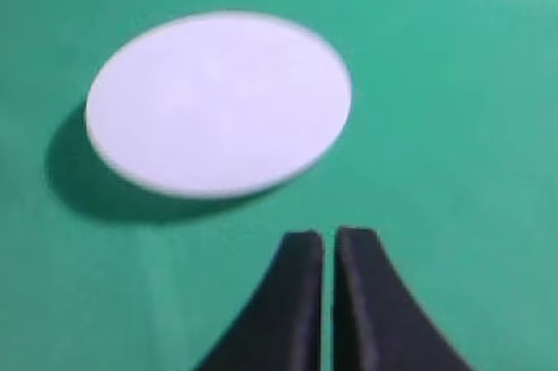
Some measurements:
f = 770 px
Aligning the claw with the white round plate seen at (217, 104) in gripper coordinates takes 49 millimeters left and 60 millimeters down.
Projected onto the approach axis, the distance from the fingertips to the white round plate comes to 220 millimeters.
